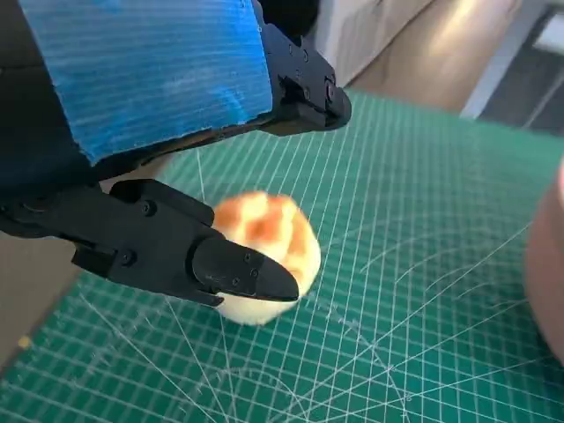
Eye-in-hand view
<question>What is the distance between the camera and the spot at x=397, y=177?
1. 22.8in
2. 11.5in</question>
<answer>2</answer>
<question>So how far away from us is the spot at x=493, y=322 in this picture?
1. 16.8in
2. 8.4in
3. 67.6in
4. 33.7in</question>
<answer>2</answer>
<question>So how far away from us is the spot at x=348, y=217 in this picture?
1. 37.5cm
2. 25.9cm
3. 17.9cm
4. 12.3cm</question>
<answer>2</answer>
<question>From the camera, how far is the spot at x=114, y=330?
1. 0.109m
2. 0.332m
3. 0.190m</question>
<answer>3</answer>
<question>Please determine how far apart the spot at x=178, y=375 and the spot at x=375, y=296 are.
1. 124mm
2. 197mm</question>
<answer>1</answer>
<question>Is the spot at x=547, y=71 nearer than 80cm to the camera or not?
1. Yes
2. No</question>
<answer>2</answer>
